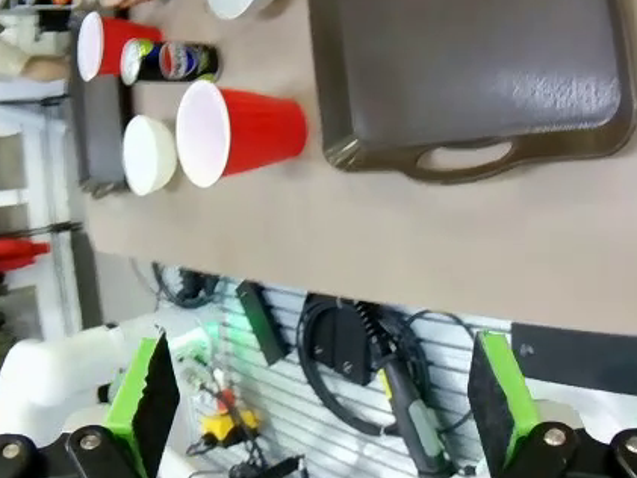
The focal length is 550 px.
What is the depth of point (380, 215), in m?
0.496
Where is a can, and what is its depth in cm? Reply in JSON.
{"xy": [147, 59], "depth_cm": 59.9}
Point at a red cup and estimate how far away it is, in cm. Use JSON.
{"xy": [232, 130], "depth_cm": 48.1}
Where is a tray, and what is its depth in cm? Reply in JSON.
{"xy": [466, 20], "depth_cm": 39.9}
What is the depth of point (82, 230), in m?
4.256
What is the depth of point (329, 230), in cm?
55.1
